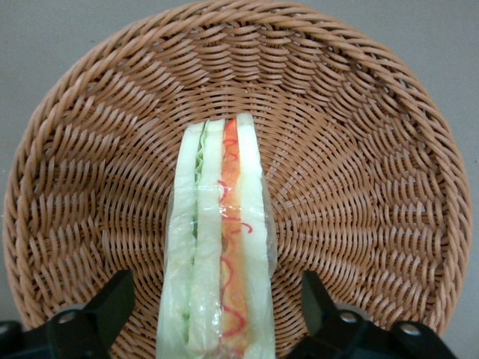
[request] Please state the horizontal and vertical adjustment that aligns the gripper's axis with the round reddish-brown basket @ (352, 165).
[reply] right: 9.7 cm and up: 5.6 cm
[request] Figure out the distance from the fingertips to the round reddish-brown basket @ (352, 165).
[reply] 13.0 cm
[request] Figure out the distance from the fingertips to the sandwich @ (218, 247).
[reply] 3.7 cm
